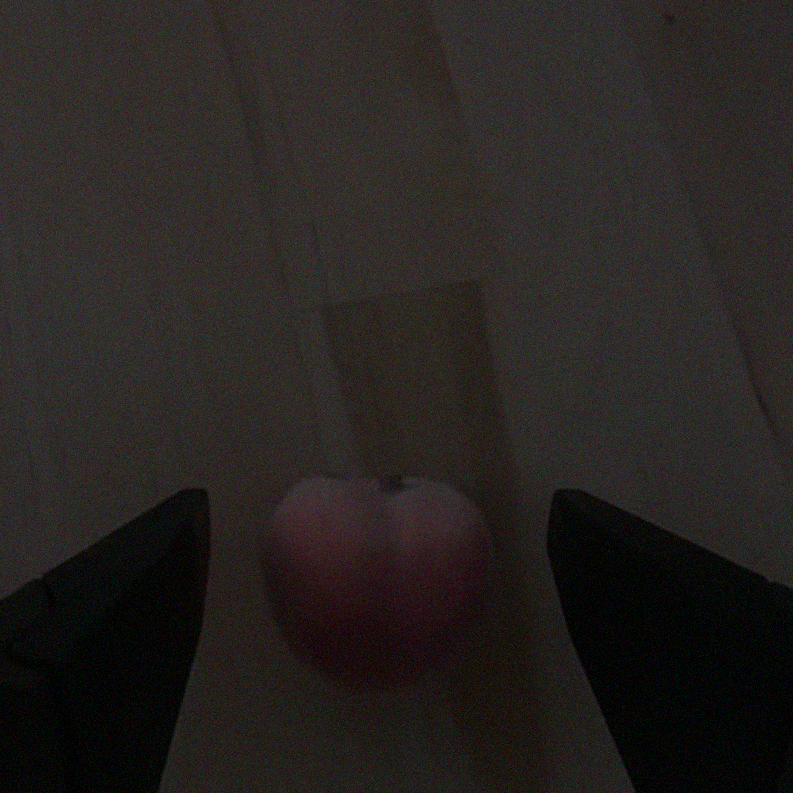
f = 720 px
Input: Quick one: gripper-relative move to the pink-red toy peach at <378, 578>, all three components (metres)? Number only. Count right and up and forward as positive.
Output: -0.003, -0.001, -0.013
